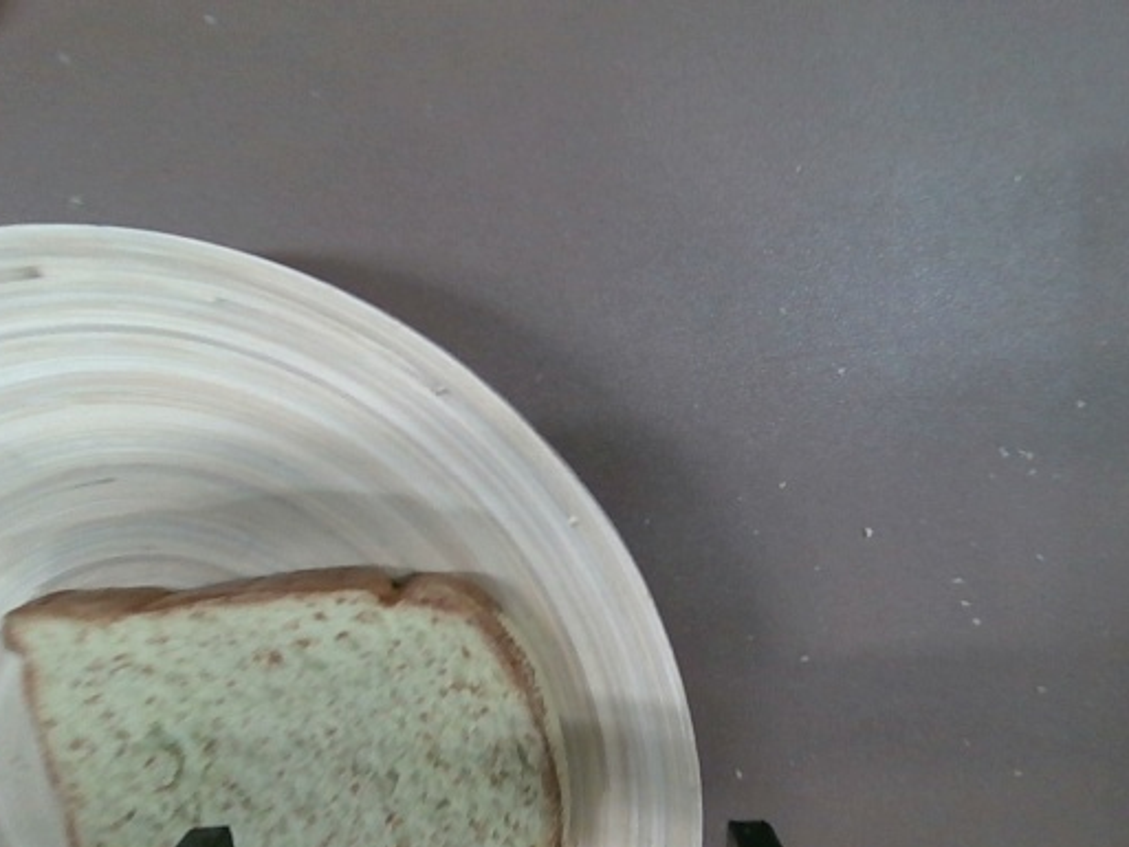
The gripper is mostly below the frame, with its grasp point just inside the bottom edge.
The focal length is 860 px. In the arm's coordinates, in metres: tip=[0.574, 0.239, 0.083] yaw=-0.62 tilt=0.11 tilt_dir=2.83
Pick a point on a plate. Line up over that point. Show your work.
Plate: pixel (71, 405)
Where the gripper would land: (512, 744)
Gap right in the image ~ -0.110 m
Gap up in the image ~ 0.085 m
Image right, in the arm's axes = (cos(yaw), sin(yaw)) = (cos(-0.62), sin(-0.62)) = (0.814, -0.581)
Image up, in the arm's axes = (-sin(yaw), cos(yaw)) = (0.581, 0.814)
Move = gap right * image right + gap up * image up = -0.110 * (0.814, -0.581) + 0.085 * (0.581, 0.814) = (-0.040, 0.133) m
Target = tip + move = (0.574, 0.239) + (-0.040, 0.133) = (0.534, 0.372) m
Length of the move = sqrt((-0.040)**2 + 0.133**2) = 0.139 m
Lined up already (within 0.02 m)? 0.139 >= 0.02, so no
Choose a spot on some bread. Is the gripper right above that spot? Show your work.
Bread: pixel (348, 716)
Where the gripper would land: (512, 744)
Gap right in the image ~ -0.042 m
Gap up in the image ~ 0.004 m
Image right, in the arm's axes = (cos(yaw), sin(yaw)) = (cos(-0.62), sin(-0.62)) = (0.814, -0.581)
Image up, in the arm's axes = (-sin(yaw), cos(yaw)) = (0.581, 0.814)
Move = gap right * image right + gap up * image up = -0.042 * (0.814, -0.581) + 0.004 * (0.581, 0.814) = (-0.032, 0.028) m
Target = tip + move = (0.574, 0.239) + (-0.032, 0.028) = (0.542, 0.267) m
Length of the move = sqrt((-0.032)**2 + 0.028**2) = 0.043 m
Lined up (within 0.02 m)? 0.043 >= 0.02, so no
